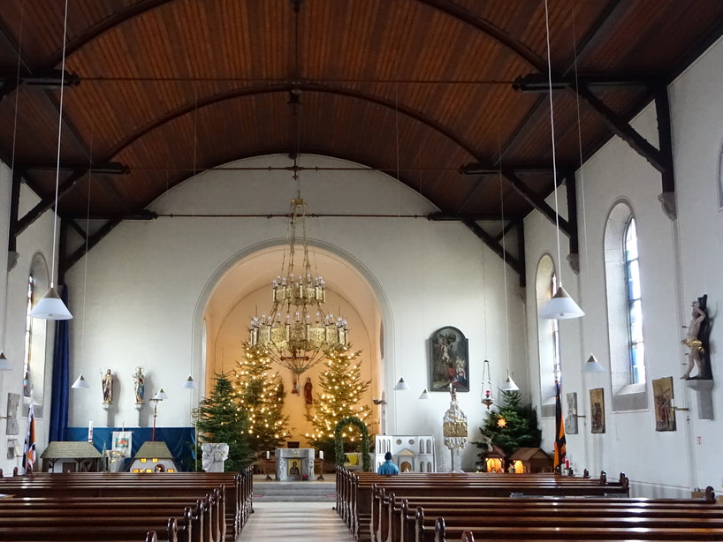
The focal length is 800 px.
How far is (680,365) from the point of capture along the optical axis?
35.7 feet

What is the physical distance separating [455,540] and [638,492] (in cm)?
827

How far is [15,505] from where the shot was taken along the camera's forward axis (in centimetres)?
616

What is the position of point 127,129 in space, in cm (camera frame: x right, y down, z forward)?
(-427, -259, 1446)

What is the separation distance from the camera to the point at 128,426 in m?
17.0

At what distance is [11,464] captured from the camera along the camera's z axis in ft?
45.3

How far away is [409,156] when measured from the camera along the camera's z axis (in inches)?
680

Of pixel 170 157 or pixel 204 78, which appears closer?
pixel 204 78

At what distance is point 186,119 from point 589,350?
8547 mm

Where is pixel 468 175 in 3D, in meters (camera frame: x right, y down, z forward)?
(2.06, -1.86, 15.88)

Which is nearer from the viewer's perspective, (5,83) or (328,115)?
(5,83)

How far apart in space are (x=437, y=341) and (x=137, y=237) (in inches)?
284

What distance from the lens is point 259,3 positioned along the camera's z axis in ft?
37.9

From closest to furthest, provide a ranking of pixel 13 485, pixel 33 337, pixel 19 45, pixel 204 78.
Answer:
pixel 13 485 < pixel 19 45 < pixel 204 78 < pixel 33 337

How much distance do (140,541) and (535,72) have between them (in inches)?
369

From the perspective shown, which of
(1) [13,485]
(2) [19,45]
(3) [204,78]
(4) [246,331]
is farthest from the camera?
(4) [246,331]

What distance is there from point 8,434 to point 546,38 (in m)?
10.8

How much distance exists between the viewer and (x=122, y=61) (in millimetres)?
12012

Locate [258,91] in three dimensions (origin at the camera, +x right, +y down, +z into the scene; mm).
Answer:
(-1899, -3296, 14757)

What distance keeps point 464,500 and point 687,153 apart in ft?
19.8

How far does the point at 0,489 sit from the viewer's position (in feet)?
26.9

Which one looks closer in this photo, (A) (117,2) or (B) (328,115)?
(A) (117,2)

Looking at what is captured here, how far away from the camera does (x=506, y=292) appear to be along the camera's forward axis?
18.4 metres
